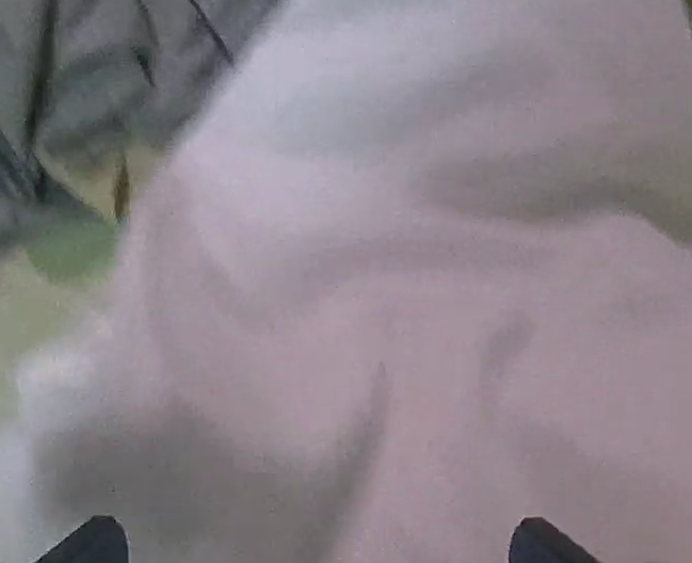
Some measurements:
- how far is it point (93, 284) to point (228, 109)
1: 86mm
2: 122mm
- 2
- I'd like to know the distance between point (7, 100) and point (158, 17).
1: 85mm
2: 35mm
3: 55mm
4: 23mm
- 1
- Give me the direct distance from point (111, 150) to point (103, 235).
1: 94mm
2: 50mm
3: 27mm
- 2
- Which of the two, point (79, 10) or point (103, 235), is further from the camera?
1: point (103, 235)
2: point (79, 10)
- 1
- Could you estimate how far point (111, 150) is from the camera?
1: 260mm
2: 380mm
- 2
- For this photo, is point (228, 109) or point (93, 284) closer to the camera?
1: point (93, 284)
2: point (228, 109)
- 2
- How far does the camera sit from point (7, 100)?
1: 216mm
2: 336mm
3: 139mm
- 2
